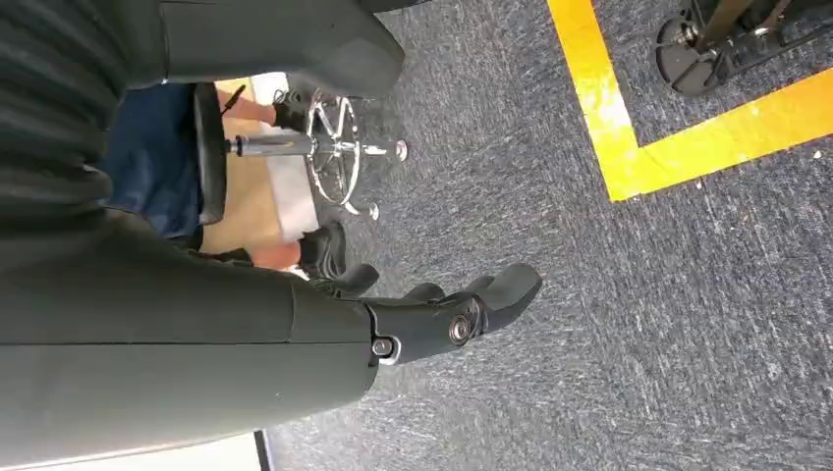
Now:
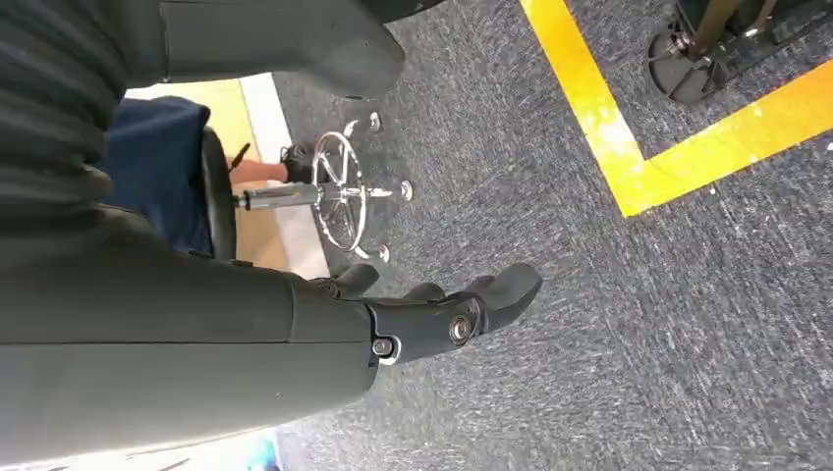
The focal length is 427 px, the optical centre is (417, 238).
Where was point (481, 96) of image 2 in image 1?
[485, 62]
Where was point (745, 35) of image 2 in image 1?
[753, 33]
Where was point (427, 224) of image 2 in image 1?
[419, 186]
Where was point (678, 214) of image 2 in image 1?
[663, 204]
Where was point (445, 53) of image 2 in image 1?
[453, 11]
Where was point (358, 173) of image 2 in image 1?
[353, 127]
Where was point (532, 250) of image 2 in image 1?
[519, 224]
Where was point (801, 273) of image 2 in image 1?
[768, 273]
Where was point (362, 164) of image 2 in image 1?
[359, 118]
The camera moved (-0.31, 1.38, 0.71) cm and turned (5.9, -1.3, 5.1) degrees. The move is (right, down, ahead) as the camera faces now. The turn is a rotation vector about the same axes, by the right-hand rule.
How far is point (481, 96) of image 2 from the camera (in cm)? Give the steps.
Match in image 1: (485, 62)
Lens distortion: small
Corrected for the turn = (485, 62) rotated by (-5.9, 1.3, -5.1) degrees = (479, 105)
Parallax in y = 105 − 96 = 9 px, too small to triangulate
Depth ≈ 76.4 cm
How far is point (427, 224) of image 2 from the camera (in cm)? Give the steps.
Match in image 1: (419, 186)
Lens distortion: small
Corrected for the turn = (419, 186) rotated by (-5.9, 1.3, -5.1) degrees = (426, 230)
Parallax in y = 230 − 224 = 6 px, too small to triangulate
Depth ≈ 94.3 cm
